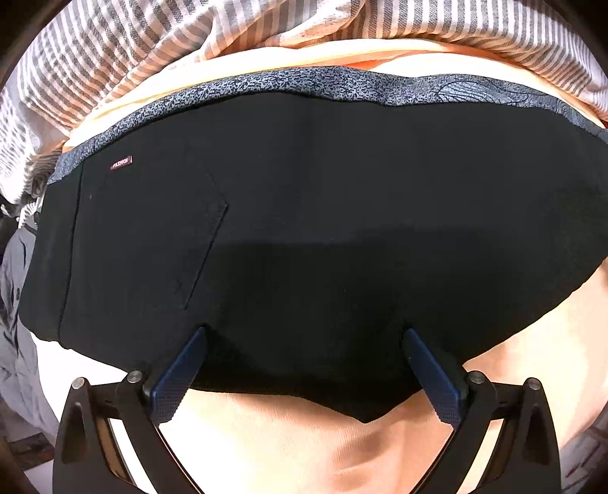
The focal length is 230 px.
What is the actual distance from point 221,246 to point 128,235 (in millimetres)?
94

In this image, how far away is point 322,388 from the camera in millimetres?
129

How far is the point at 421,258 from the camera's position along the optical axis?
0.145 m

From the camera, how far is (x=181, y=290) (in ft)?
0.458

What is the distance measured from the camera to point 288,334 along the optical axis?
0.135 m

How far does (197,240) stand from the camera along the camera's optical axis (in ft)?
0.477

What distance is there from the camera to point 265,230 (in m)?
0.145

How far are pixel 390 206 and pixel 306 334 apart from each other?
0.101 m

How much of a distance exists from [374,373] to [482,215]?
0.147m

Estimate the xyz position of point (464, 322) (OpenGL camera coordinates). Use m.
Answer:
(0.114, -0.046, -0.137)

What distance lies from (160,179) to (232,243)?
0.307ft

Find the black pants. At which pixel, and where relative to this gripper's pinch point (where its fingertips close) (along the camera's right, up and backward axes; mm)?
(304, 228), offset (-1, 53, -15)

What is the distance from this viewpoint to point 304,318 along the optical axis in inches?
5.35

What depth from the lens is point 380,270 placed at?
0.142m

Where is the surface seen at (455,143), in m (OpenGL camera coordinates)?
(0.117, 0.091, -0.141)
